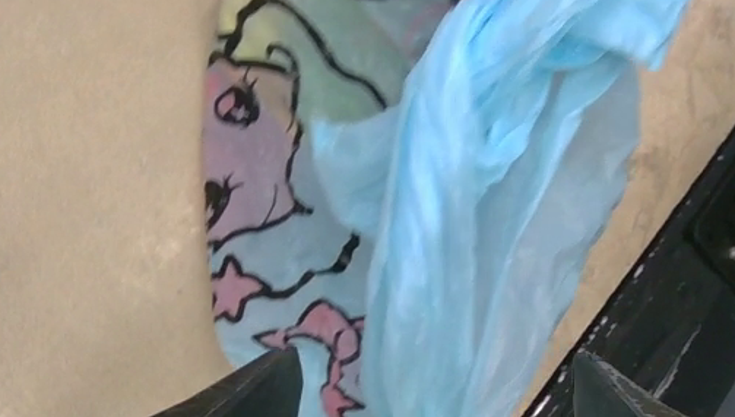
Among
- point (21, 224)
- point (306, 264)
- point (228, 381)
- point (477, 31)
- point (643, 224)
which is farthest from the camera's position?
point (643, 224)

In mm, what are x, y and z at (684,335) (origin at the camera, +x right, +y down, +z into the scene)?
(212, 85, 389)

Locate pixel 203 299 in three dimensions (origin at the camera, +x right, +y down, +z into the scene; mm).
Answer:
(-77, 44, 312)

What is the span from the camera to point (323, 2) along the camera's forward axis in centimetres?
26.2

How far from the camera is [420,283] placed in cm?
19.6

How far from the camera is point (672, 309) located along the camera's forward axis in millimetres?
390

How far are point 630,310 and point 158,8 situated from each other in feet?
1.036

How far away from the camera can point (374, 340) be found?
204 mm

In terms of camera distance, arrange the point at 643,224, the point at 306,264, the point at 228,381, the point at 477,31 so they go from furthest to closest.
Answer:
the point at 643,224
the point at 306,264
the point at 477,31
the point at 228,381

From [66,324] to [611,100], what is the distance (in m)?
0.252

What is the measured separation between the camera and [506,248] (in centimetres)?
20.7

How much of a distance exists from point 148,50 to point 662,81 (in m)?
0.322

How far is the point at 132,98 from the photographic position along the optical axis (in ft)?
1.041

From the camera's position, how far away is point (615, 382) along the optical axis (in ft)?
0.357

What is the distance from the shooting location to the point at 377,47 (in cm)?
24.5

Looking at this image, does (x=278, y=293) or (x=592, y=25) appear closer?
(x=592, y=25)

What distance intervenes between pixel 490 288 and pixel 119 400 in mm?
186

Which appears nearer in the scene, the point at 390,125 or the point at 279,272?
the point at 390,125

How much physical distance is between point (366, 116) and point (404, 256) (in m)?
0.070

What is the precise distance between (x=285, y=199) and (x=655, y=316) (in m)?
0.261

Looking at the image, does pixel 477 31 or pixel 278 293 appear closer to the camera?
pixel 477 31

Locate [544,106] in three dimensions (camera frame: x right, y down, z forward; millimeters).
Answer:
(60, -35, 211)

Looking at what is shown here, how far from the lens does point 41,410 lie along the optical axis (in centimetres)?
28.7
